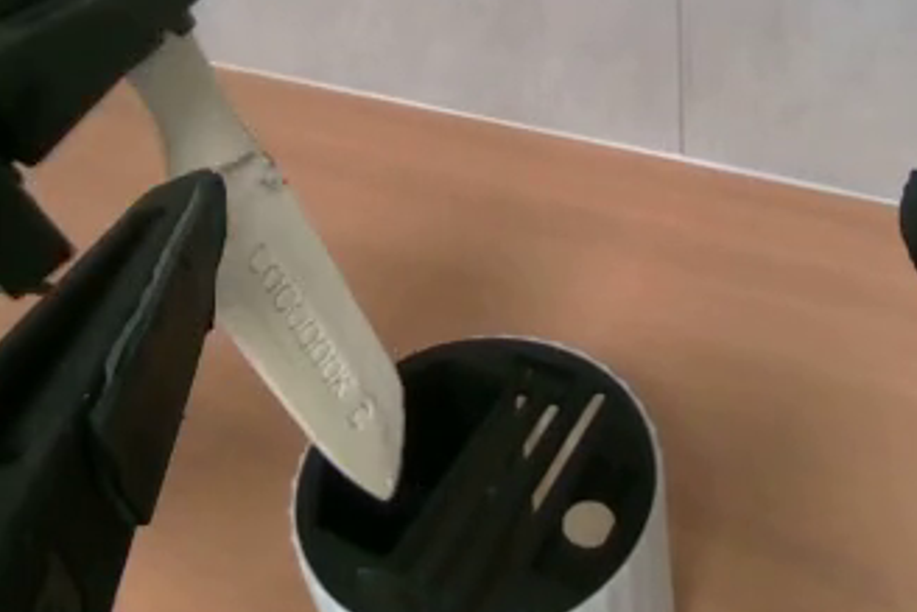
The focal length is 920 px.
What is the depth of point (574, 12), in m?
0.817
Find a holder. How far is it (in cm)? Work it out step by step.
Pixel: (507, 582)
Edge pixels: (292, 516), (666, 516)
Size in pixels = 666 − 292 = 374 px
Physical size ≈ 14.6 cm
Distance = focal length × physical size / size in pixels = 920 × 14.6 / 374 = 35.9 cm
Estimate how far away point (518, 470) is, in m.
0.368
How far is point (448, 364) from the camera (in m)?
0.413
